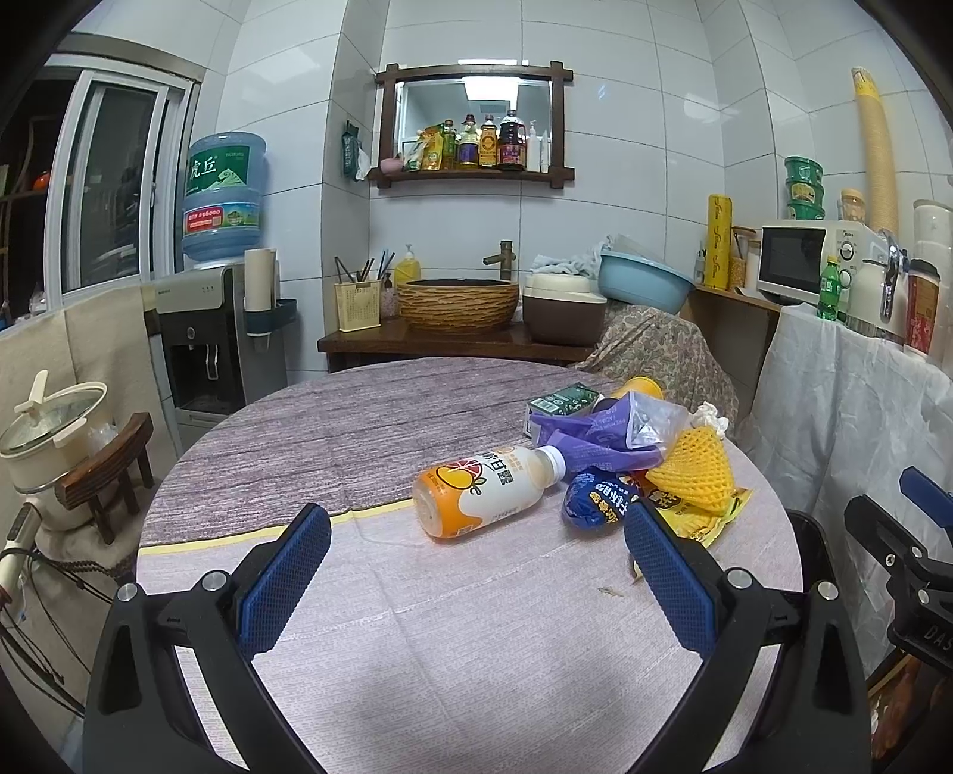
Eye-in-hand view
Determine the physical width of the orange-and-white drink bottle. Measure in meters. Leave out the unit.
0.057

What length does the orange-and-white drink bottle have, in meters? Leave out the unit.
0.135

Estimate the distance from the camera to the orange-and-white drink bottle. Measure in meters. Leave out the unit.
0.272

